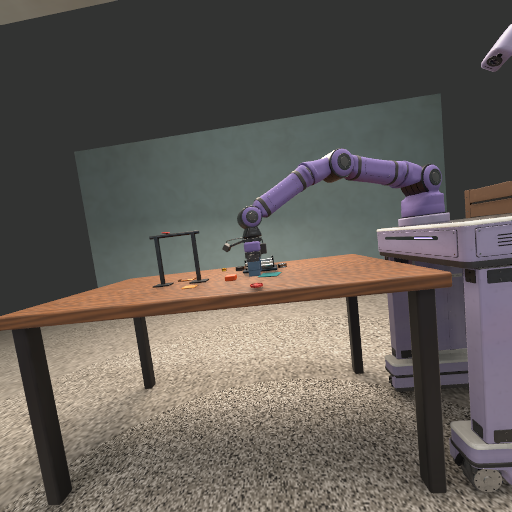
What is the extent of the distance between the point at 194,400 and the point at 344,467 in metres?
0.91

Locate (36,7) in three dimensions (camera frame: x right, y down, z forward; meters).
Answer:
(-2.209, -2.501, 2.171)

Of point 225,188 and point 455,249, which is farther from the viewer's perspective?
point 225,188

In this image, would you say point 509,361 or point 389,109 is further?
point 389,109

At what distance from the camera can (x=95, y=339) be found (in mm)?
2635

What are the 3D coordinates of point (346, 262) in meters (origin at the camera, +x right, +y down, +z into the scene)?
(0.468, 0.034, 1.114)

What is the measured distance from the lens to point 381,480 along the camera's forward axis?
0.83m

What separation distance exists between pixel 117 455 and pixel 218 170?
495.6 cm

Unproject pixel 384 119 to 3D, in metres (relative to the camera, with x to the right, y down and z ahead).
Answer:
(2.803, -2.977, 4.705)

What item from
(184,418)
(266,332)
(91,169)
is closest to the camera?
(184,418)

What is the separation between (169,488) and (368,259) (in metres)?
1.35

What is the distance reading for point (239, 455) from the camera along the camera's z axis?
3.248 ft

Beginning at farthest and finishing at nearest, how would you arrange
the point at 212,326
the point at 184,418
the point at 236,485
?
the point at 212,326
the point at 184,418
the point at 236,485

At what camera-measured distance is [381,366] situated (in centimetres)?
149.4

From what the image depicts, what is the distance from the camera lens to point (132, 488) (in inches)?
35.61

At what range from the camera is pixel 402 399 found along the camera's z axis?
1194 mm

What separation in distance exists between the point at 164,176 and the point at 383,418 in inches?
220.79

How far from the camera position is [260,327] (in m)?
2.40

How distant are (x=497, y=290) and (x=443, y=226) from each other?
24.8 centimetres

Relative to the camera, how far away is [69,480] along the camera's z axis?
915 millimetres

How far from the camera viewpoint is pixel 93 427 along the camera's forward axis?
4.128ft

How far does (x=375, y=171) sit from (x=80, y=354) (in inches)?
119.55
